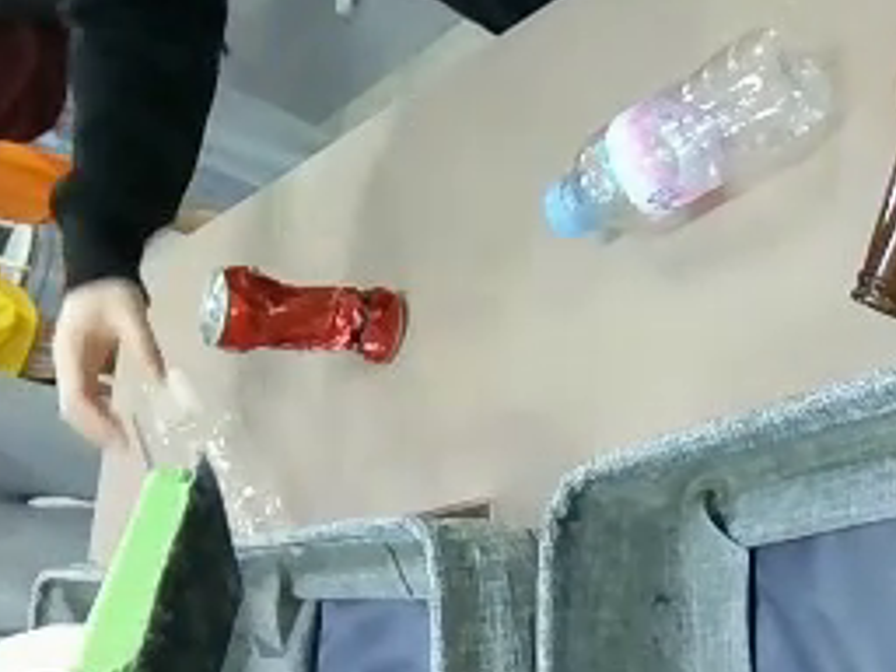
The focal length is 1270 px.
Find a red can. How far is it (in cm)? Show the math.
Location: (257, 309)
Endpoints: (205, 307), (404, 322)
Span in pixels = √((404 - 205)² + (322 - 307)²) = 200 px
Actual span ≈ 13.2 cm
Depth = focal length · actual span / span in pixels = 1270 · 13.2 / 200 = 83.8 cm
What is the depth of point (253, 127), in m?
2.384
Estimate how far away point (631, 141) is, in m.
0.611
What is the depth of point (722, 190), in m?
0.618
